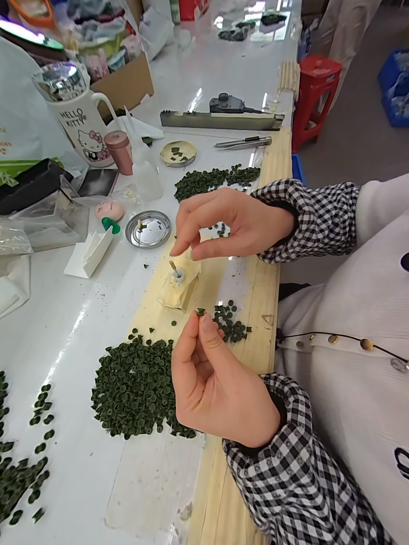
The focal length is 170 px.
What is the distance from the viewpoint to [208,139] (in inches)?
16.41

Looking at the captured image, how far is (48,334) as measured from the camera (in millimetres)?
247

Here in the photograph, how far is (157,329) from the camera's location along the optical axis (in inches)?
9.58

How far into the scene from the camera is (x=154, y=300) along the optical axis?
0.26 metres

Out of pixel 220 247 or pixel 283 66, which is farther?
pixel 283 66

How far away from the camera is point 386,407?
0.14m

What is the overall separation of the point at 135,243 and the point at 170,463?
0.30 metres

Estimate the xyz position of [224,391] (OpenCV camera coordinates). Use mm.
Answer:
(17, 97, 140)

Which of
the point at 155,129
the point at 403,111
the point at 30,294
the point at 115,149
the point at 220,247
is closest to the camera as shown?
the point at 220,247

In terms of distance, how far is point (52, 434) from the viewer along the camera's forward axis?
200 mm

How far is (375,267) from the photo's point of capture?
0.19 meters

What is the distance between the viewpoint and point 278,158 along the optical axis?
37.7cm

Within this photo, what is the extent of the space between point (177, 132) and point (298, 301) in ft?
1.61

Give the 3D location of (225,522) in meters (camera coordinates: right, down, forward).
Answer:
(0.020, 0.235, 0.162)

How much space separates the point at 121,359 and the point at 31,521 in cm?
15.6

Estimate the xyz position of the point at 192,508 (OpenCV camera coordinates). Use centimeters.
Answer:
(-1.2, 23.6, 17.2)

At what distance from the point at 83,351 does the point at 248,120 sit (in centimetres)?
57.0

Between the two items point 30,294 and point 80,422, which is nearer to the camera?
point 80,422

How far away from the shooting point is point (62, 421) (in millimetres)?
205

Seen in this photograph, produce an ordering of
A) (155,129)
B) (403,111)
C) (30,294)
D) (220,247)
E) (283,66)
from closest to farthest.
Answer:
(220,247), (30,294), (155,129), (283,66), (403,111)

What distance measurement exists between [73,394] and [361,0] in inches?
91.72

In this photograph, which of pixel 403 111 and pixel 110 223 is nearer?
pixel 110 223

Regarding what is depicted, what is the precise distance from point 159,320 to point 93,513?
0.638 feet
